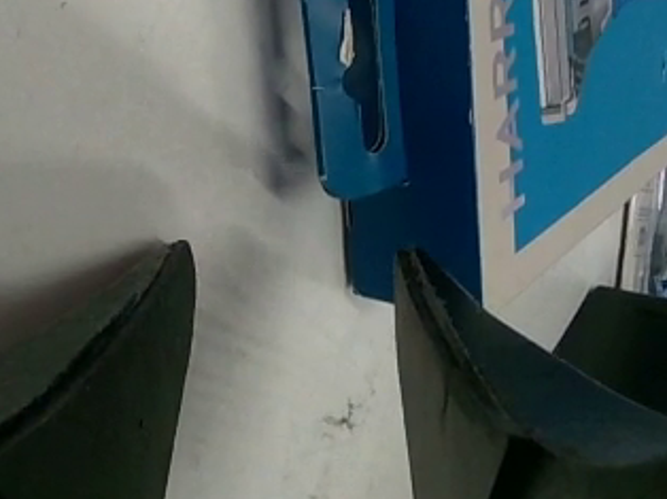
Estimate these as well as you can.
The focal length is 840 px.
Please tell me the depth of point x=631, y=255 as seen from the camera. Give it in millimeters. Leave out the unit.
354
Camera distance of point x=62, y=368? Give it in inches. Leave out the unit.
3.6
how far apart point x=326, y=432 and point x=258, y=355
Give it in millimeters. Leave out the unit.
34
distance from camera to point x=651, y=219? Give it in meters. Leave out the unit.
0.369
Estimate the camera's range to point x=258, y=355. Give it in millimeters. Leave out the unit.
175
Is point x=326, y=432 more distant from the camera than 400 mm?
no
